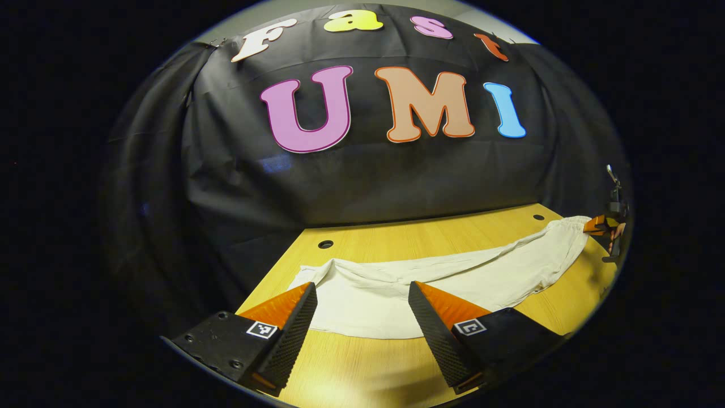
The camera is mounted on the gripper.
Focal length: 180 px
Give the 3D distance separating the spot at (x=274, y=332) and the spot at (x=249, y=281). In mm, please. They're about 878 millimetres apart.
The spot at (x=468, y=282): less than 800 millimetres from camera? Yes.
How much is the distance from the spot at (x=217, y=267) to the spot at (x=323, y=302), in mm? The distance is about 677 millimetres.
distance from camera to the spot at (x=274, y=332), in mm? Its depth is about 60 millimetres.
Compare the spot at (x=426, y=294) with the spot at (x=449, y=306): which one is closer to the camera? The spot at (x=449, y=306) is nearer.
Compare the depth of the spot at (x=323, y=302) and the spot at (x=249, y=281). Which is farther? the spot at (x=249, y=281)
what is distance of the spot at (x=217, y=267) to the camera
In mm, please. It's about 604 millimetres away.
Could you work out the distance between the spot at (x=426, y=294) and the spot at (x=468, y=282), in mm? They're about 285 millimetres apart.
